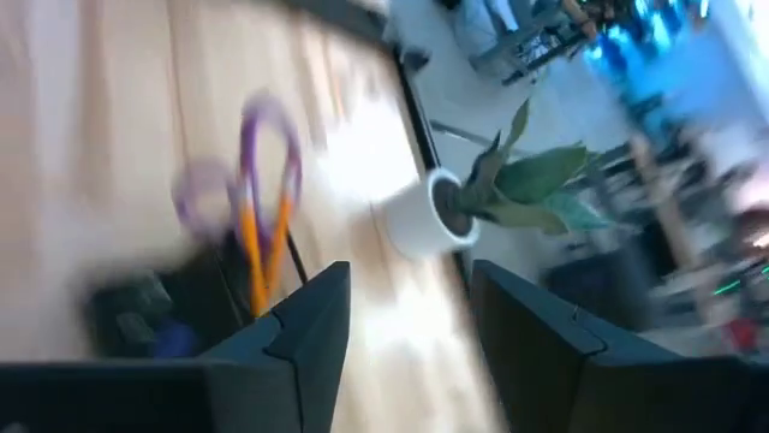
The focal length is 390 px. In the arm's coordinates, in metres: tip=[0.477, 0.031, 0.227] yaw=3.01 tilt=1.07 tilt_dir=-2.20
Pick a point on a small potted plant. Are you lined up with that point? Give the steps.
Small potted plant: at (508, 190)
Going straight down, the gripper lands at: (167, 374)
Gap right in the picture ≈ 0.242 m
Gap up in the picture ≈ 0.185 m
Picture right, in the arm's axes = (cos(yaw), sin(yaw)) = (cos(3.01), sin(3.01)) = (-0.991, 0.131)
Picture up, in the arm's axes = (-sin(yaw), cos(yaw)) = (-0.131, -0.991)
Move = gap right × picture right + gap up × picture up = 0.242 × (-0.991, 0.131) + 0.185 × (-0.131, -0.991) = (-0.264, -0.152) m
Goal = tip + move = (0.477, 0.031) + (-0.264, -0.152) = (0.213, -0.121) m
Distance to move = √((-0.264)² + (-0.152)²) = 0.305 m
Lined up (within 0.02 m)? 0.305 ≥ 0.02, so no
